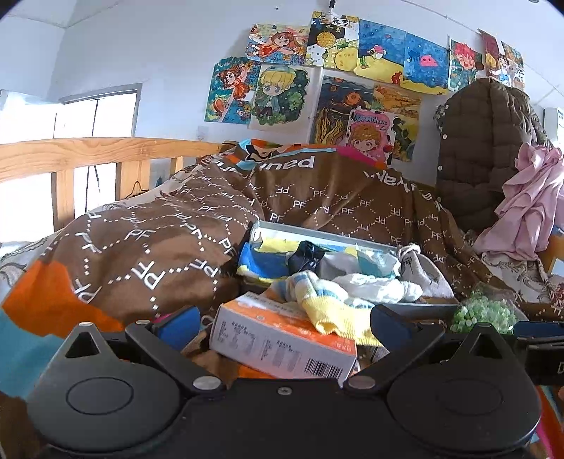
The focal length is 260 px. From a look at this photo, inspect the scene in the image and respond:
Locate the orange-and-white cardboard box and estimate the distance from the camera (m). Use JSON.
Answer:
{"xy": [282, 344], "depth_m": 0.212}

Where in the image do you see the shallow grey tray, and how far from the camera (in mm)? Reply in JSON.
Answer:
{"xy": [318, 233], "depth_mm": 567}

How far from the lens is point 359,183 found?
0.78 m

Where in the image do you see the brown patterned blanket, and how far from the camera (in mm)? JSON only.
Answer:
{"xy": [147, 254], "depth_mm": 258}

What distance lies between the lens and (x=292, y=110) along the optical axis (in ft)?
3.89

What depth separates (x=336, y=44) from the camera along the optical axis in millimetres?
1042

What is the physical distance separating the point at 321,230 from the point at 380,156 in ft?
2.56

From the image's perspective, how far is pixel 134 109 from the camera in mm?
1247

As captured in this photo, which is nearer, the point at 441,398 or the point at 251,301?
the point at 441,398

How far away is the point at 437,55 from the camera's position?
978mm

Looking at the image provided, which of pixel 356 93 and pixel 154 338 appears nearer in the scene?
pixel 154 338

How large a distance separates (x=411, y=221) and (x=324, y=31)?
108.8 centimetres

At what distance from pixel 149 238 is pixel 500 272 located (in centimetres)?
72.8

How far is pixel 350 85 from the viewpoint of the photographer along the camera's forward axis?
111.0 cm

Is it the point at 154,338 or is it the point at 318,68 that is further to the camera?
the point at 318,68

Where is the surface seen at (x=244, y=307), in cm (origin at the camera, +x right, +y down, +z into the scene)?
(-3.8, 5.9, 23.8)

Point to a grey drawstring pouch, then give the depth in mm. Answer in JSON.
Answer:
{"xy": [420, 269], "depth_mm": 384}

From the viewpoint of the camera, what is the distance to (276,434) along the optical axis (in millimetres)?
43

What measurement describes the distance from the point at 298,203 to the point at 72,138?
0.55m

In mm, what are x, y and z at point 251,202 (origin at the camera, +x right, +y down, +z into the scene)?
(-85, -104, 652)

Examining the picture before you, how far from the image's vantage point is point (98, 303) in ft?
0.63
